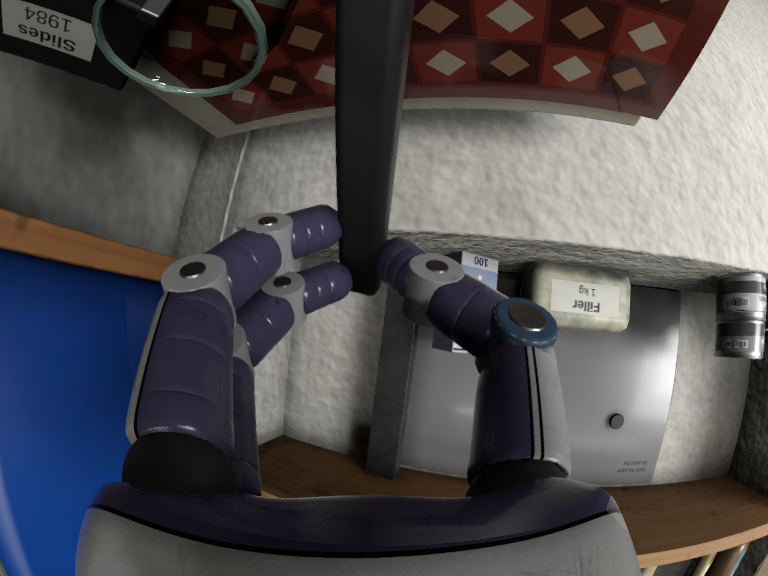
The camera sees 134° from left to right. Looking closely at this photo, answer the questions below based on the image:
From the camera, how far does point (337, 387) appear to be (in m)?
0.694

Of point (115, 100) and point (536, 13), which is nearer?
point (536, 13)

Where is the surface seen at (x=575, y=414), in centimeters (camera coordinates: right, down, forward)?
(37.5, 24.8, 53.5)

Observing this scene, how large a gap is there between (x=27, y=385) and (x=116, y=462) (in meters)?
0.115

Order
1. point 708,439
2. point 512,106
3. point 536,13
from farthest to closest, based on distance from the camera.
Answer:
point 708,439 > point 512,106 > point 536,13

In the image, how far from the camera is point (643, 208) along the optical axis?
345 mm

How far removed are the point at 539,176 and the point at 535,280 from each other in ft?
0.547

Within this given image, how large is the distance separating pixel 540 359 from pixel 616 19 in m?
0.290

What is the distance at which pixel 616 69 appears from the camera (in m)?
0.207

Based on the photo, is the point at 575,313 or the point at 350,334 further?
the point at 350,334

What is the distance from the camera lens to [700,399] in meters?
0.454

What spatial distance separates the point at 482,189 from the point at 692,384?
2.099 feet

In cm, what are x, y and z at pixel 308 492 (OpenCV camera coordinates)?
(-12.7, 34.5, 47.0)

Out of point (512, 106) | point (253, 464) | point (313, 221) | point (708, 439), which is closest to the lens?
point (253, 464)

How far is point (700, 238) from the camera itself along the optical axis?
31.2 cm

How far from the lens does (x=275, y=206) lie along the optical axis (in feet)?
1.663

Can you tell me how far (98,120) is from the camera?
350 mm

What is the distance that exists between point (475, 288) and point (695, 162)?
54.6 centimetres

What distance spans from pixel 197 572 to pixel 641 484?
0.837 meters

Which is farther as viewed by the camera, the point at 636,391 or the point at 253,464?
the point at 636,391

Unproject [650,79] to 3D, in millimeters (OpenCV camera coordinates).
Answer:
(260, -203, 198)

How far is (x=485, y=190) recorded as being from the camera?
414mm

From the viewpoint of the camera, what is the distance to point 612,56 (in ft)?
0.636
